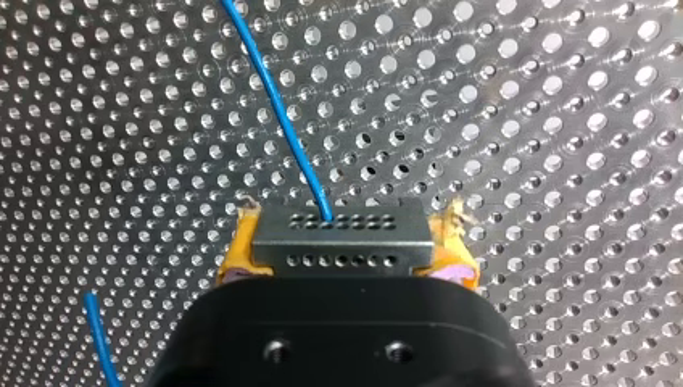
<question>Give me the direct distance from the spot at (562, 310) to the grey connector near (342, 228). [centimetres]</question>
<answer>The grey connector near (342, 228) lies at a distance from the spot at (562, 310) of about 21.5 centimeters.</answer>
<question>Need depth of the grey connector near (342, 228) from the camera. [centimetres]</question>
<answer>Looking through the camera, the grey connector near (342, 228) is about 12.0 centimeters away.</answer>
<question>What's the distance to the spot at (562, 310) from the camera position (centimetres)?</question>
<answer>Looking through the camera, the spot at (562, 310) is about 28.2 centimeters away.</answer>
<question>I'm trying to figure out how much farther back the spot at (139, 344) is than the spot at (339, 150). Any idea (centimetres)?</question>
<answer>The spot at (139, 344) is more remote from the camera than the spot at (339, 150) by 12.9 centimeters.</answer>
